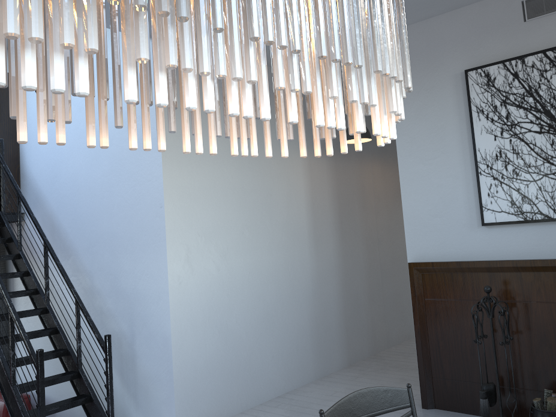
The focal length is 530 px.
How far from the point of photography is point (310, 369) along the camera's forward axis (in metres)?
5.62

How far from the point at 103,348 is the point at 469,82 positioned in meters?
3.69

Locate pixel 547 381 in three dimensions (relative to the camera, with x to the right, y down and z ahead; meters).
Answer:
(1.97, 1.26, 3.98)

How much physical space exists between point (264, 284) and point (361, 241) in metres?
1.86

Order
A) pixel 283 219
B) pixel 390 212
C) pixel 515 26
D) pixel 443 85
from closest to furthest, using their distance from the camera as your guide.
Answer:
pixel 515 26 → pixel 443 85 → pixel 283 219 → pixel 390 212

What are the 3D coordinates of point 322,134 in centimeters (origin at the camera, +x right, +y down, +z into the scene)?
(8, -14, 97)

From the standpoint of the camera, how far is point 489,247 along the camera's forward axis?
14.0 ft

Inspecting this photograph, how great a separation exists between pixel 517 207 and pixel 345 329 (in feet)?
8.94

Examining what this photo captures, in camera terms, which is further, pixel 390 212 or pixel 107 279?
pixel 390 212

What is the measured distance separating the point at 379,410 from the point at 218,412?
292cm

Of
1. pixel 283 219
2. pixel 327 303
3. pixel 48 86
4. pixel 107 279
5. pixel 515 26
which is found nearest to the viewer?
pixel 48 86

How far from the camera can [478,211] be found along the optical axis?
4.30 meters

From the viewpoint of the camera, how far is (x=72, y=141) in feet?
17.4

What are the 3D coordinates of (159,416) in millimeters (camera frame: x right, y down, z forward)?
(-967, 1691, 4413)

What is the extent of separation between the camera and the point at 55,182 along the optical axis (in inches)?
218

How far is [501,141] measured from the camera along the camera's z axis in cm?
414

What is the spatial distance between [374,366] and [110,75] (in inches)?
163

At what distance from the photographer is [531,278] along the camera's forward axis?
13.2 feet

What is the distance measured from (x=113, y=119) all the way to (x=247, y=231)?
1.62 metres

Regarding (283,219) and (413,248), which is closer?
(413,248)

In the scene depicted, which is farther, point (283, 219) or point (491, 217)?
point (283, 219)

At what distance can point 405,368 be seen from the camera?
5.86m

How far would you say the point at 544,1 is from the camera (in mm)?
3941
